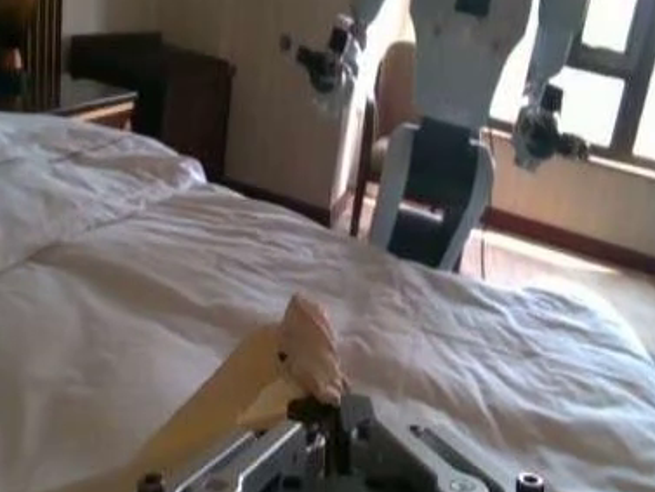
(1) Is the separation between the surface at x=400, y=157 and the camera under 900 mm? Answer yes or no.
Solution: No.
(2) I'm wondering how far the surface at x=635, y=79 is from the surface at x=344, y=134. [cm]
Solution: 205.6 cm.
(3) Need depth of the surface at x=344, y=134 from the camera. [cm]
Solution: 321.4 cm.
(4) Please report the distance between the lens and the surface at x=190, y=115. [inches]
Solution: 107.6 in.
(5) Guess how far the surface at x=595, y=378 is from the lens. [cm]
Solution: 94.2 cm.
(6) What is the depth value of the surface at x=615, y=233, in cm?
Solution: 389.9 cm.
